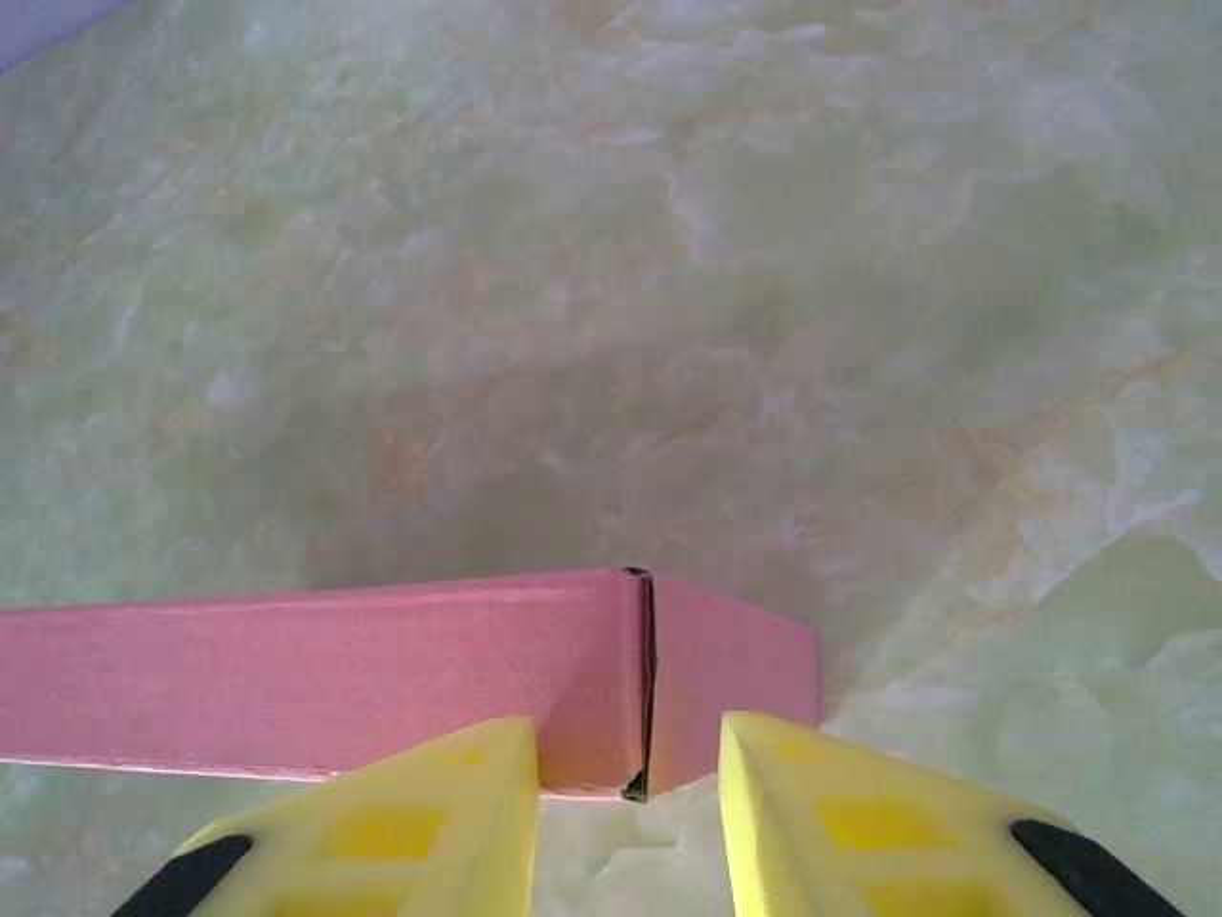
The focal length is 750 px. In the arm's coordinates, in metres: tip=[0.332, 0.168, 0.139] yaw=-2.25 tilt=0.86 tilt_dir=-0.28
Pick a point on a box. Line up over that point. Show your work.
Box: pixel (306, 669)
Spot straight below the gripper: (630, 751)
Error right in the picture ~ -0.053 m
Error up in the picture ~ 0.012 m
Picture right, in the arm's axes = (cos(yaw), sin(yaw)) = (cos(-2.25), sin(-2.25)) = (-0.628, -0.778)
Picture up, in the arm's axes = (-sin(yaw), cos(yaw)) = (0.778, -0.628)
Move = error right * picture right + error up * picture up = -0.053 * (-0.628, -0.778) + 0.012 * (0.778, -0.628) = (0.043, 0.034) m
Target = tip + move = (0.332, 0.168) + (0.043, 0.034) = (0.375, 0.202) m
Distance to move = sqrt(0.043**2 + 0.034**2) = 0.055 m
Lined up before the move (within 0.02 m)? 0.055 >= 0.02, so no
